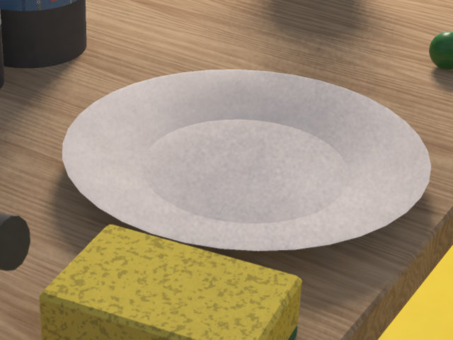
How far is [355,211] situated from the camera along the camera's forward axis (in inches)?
21.99

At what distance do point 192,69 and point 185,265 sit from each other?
272 millimetres

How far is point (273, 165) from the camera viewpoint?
611mm

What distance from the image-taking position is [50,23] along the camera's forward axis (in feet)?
2.31

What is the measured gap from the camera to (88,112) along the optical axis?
62.9cm

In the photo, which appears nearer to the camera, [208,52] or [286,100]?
[286,100]

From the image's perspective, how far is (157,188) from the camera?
1.915 ft

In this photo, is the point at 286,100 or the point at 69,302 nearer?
the point at 69,302

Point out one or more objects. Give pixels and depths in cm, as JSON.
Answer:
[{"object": "plate", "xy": [246, 159], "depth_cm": 61.5}]

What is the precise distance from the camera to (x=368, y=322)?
1.672 feet

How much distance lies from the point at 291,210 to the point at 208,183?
5.0 cm

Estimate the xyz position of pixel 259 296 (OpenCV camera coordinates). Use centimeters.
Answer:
(1.4, 5.3, 45.8)

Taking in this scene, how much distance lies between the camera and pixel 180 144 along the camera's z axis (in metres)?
0.63

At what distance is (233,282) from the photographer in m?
0.47

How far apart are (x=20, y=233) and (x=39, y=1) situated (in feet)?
0.98

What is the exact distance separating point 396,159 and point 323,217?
0.07m

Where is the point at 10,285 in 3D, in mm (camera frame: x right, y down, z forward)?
(-101, 54, 511)
